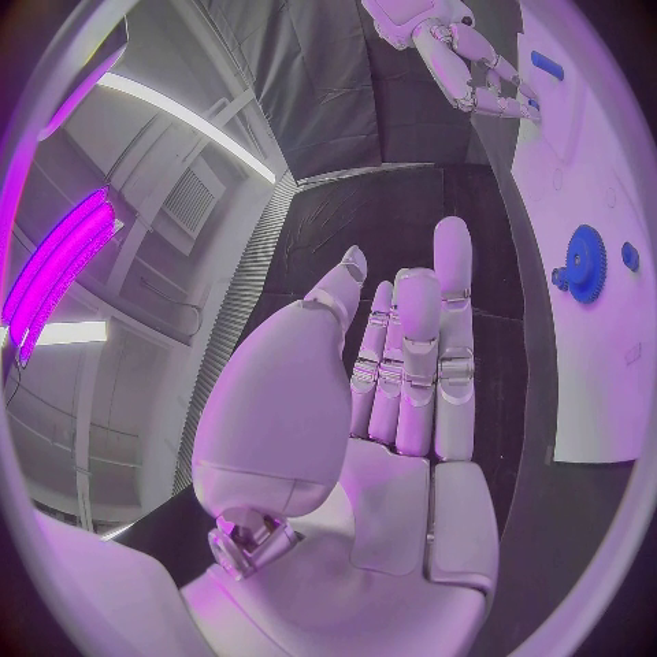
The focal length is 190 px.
[request] Give me the direct distance from the spot at (366, 242) to the spot at (435, 149). Give it in cm.
[reply] 80.0 centimetres
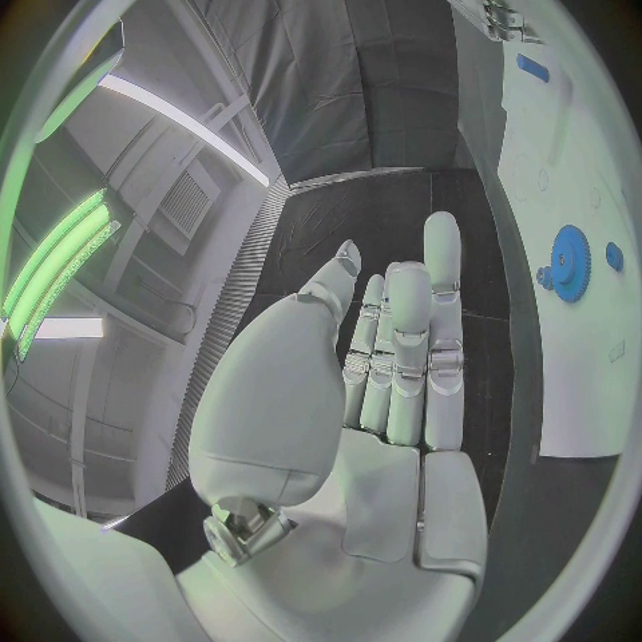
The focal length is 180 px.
[request] Give me the direct distance from the spot at (399, 211) to the spot at (327, 254). Give it in cm.
[reply] 46.6 centimetres
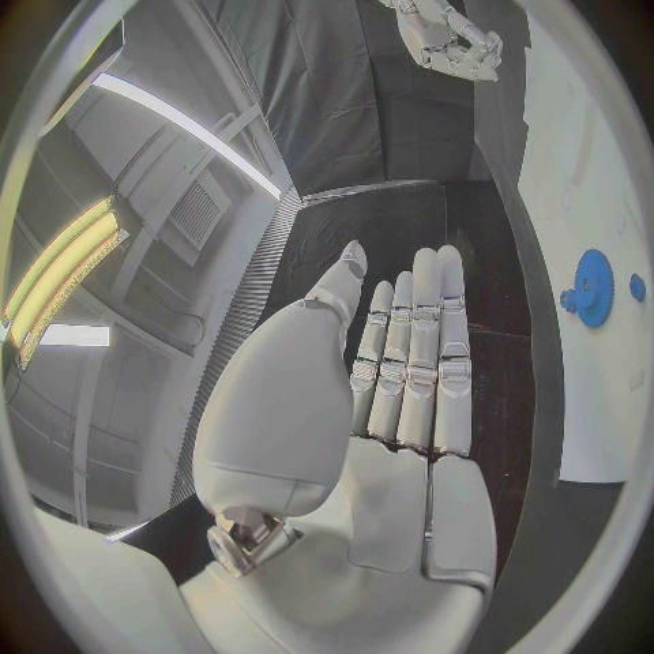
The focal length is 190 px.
[request] Give me the direct distance from the spot at (450, 210) to the spot at (267, 273). Give it in cm.
[reply] 122.6 centimetres
